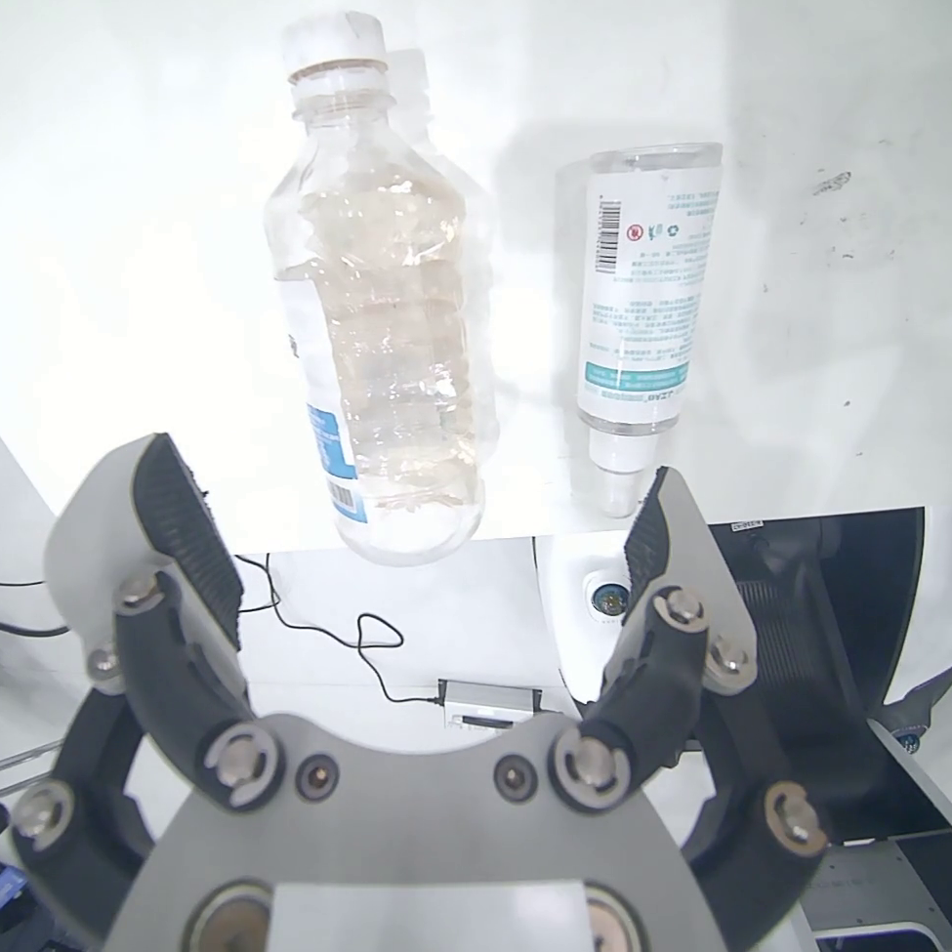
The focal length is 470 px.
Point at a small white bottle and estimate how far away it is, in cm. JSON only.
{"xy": [649, 198], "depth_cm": 13.4}
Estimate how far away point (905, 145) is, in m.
0.144
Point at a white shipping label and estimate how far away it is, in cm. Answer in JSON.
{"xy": [303, 306], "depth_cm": 16.0}
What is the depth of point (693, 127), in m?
0.153
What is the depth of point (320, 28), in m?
0.119
